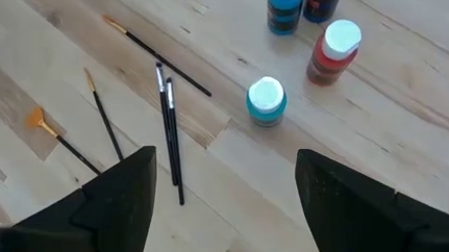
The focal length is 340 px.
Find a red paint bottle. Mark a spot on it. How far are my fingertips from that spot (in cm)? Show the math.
Where the fingertips would meet: pixel (229, 161), depth ≈ 10.9 cm
Red paint bottle: pixel (335, 49), depth ≈ 26.0 cm
Forward = object depth − fingertip depth = 26.0 − 10.9 = 15.1 cm
Right of the fingertips ≈ 9.7 cm
Down from the fingertips ≈ -6.0 cm
Straight-line distance = √(forward² + right² + down²) = √(15.1² + 9.7² + (-6.0)²) = 18.9 cm
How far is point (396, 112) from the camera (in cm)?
33.3
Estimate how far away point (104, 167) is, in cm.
38.6
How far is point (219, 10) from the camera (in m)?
0.393
